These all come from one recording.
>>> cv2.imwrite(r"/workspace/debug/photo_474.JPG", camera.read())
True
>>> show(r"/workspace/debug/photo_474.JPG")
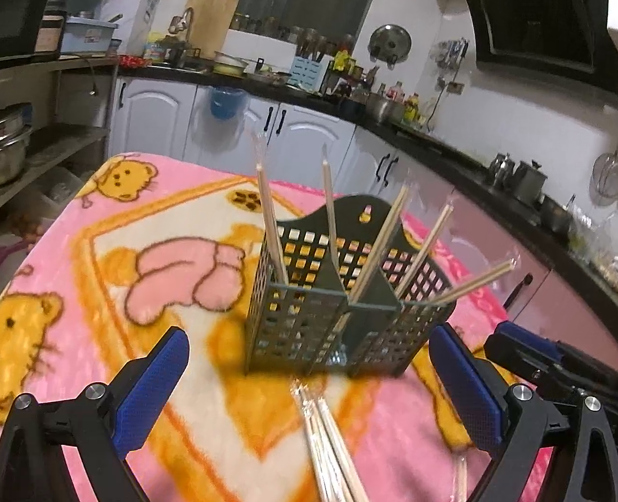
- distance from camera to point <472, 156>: 131.9cm
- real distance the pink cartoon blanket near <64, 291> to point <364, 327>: 31.3cm
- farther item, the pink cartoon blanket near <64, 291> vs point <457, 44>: point <457, 44>
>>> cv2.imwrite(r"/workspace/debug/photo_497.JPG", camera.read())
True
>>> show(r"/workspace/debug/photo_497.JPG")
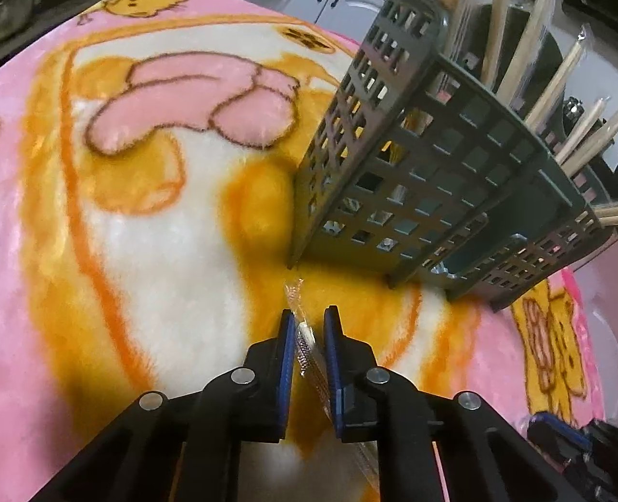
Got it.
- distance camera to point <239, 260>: 12.7cm
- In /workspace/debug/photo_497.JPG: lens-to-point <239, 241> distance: 13.1cm
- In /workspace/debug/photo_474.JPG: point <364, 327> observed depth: 25.5cm
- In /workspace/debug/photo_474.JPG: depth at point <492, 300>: 52.2cm
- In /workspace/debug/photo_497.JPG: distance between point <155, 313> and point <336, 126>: 10.4cm
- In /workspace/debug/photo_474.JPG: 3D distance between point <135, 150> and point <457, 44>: 200.7cm
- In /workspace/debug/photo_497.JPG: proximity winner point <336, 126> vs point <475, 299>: point <336, 126>
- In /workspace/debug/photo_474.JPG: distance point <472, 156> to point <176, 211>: 144.4cm
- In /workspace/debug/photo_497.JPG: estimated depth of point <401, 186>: 10.7cm
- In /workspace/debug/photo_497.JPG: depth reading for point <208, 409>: 6.4cm
